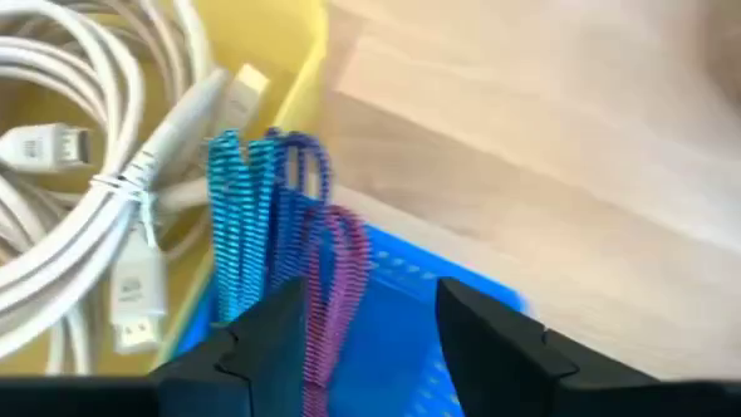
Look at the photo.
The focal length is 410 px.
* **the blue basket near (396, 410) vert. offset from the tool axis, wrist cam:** down by 9.0 centimeters
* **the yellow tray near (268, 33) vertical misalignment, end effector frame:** up by 7.5 centimeters
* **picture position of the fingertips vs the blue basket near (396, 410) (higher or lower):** higher
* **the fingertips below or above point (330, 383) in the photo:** above
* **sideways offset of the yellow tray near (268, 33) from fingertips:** left by 4.9 centimeters
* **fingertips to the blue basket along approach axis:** 4.9 centimeters
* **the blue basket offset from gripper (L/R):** right by 1.7 centimeters
